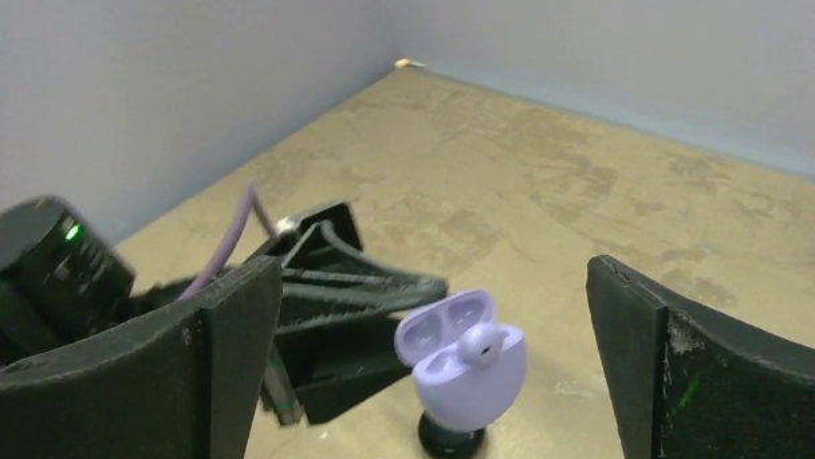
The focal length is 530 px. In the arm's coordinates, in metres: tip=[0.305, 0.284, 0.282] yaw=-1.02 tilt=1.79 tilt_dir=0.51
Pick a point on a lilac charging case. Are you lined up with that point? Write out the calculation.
Lilac charging case: pixel (463, 392)
Where the gripper would land if it went straight down: (474, 414)
Error right in the image ≈ -0.003 m
Error up in the image ≈ 0.004 m
Image right, in the arm's axes = (cos(yaw), sin(yaw)) = (cos(-1.02), sin(-1.02)) = (0.523, -0.852)
Image up, in the arm's axes = (-sin(yaw), cos(yaw)) = (0.852, 0.523)
Move = error right × image right + error up × image up = -0.003 × (0.523, -0.852) + 0.004 × (0.852, 0.523) = (0.002, 0.005) m
Target = tip + move = (0.305, 0.284) + (0.002, 0.005) = (0.307, 0.289) m
Length of the move = √(0.002² + 0.005²) = 0.005 m
Lined up (within 0.02 m)? 0.005 < 0.02, so yes
